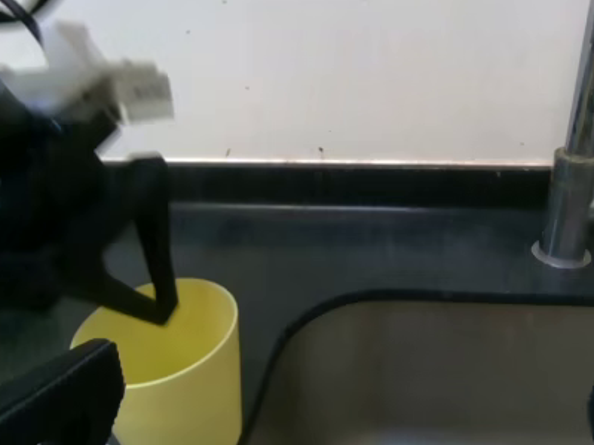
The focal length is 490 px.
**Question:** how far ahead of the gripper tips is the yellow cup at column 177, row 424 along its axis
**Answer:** 7.5cm

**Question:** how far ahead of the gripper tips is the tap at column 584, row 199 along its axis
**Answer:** 26.9cm

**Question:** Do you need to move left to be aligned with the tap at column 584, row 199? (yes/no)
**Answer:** no

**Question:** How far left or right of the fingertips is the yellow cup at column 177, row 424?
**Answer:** 8.3cm left

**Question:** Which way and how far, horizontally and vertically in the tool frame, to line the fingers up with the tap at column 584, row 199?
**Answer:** 17.3cm right; 9.8cm down

